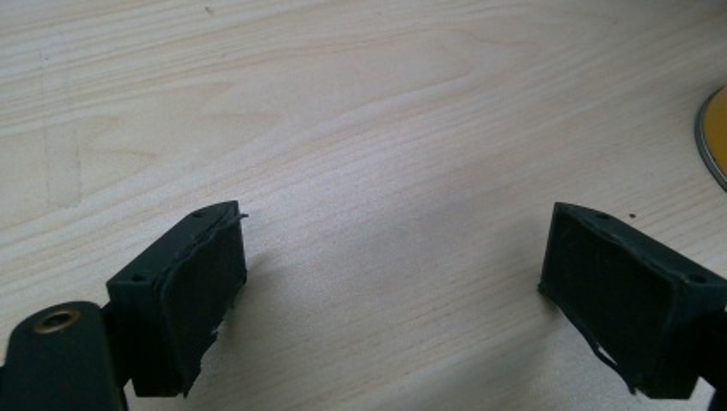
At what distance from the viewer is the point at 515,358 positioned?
93 millimetres

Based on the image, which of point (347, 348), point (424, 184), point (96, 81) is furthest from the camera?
point (96, 81)

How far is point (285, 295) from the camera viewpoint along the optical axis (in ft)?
0.329

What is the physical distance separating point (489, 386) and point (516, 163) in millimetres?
68

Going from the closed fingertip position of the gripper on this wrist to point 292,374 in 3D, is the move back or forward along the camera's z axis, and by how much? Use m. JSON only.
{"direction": "back", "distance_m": 0.023}

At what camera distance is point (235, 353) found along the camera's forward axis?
9.3 cm

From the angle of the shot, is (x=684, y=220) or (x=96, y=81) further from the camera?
(x=96, y=81)

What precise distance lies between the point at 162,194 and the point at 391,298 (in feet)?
0.253

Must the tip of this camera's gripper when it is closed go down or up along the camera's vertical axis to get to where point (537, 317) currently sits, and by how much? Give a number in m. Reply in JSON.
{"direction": "down", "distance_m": 0.022}

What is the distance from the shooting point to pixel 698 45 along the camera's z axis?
14.8cm

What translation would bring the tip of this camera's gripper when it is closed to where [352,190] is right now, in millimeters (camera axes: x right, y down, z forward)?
(-13, -12, 2)

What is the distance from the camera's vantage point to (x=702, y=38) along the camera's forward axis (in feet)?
0.493

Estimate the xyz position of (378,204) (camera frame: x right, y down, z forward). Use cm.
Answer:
(0.4, 0.0, 11.3)

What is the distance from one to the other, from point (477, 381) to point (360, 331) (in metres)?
0.031

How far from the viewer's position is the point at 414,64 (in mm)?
142

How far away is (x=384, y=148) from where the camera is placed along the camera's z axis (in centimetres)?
12.4

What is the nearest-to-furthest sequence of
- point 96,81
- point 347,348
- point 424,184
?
point 347,348
point 424,184
point 96,81

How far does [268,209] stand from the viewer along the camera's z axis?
11.2 centimetres

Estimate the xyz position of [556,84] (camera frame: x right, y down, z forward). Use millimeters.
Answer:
(72, -45, 138)

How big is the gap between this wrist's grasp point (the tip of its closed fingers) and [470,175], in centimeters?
3.0

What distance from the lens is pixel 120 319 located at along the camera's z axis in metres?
0.060

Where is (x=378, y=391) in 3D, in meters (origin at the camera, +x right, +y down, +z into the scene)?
(0.003, 0.045, 0.089)

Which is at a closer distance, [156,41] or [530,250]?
[530,250]

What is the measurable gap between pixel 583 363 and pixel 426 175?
0.216ft

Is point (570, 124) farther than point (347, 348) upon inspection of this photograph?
Yes

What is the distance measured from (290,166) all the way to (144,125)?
0.055 m

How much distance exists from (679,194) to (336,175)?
0.107 metres
